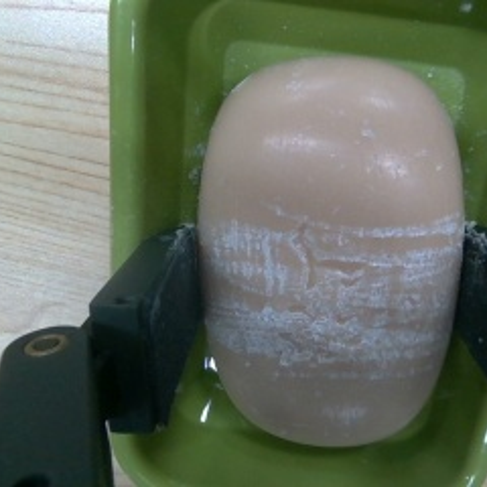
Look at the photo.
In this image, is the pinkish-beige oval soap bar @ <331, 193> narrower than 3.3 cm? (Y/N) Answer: N
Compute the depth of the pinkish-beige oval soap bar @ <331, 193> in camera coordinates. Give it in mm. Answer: About 71 mm
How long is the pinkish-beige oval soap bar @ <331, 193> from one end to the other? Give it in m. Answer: About 0.074 m
